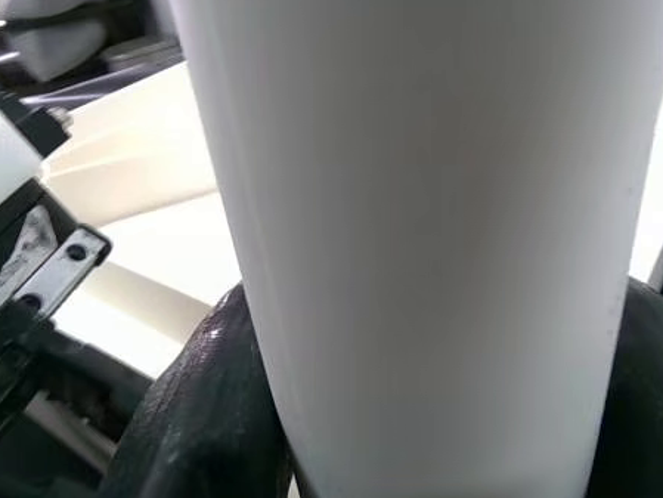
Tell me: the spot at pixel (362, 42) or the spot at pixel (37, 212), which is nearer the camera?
the spot at pixel (362, 42)
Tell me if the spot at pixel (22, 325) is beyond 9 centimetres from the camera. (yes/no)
yes
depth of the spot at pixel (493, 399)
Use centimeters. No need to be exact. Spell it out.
five centimetres
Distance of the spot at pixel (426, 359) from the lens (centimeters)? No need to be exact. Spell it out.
five centimetres
